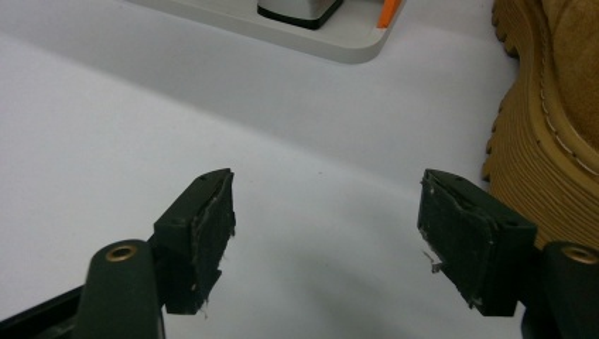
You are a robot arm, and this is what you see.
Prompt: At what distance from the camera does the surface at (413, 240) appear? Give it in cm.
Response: approximately 13.7 centimeters

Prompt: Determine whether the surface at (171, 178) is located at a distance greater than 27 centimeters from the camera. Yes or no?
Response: no

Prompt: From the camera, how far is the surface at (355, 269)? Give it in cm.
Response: approximately 13.1 centimeters

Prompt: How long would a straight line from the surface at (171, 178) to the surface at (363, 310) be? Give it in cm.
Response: approximately 11.0 centimeters

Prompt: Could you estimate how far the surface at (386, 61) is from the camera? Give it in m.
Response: approximately 0.205 meters

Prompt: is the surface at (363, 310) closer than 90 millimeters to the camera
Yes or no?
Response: no

